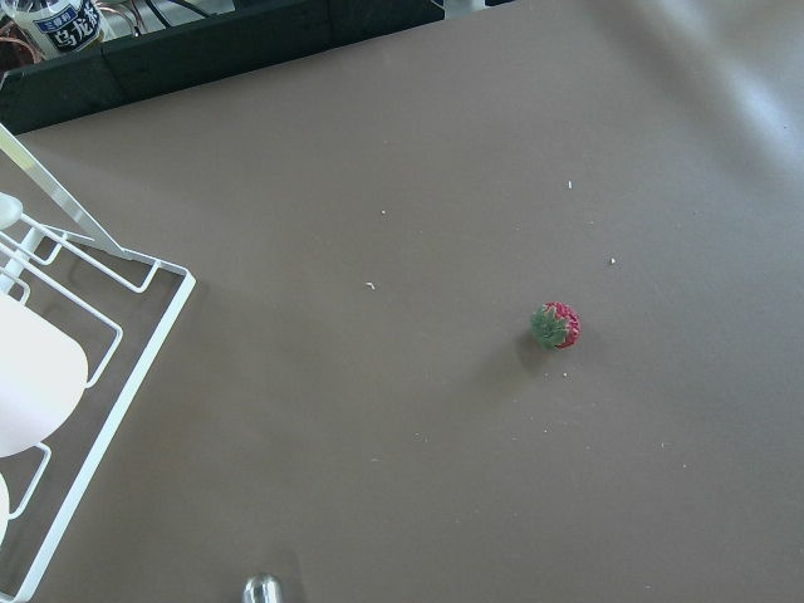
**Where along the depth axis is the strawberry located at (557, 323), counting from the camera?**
37.8 centimetres

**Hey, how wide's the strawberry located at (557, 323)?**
3.0 centimetres

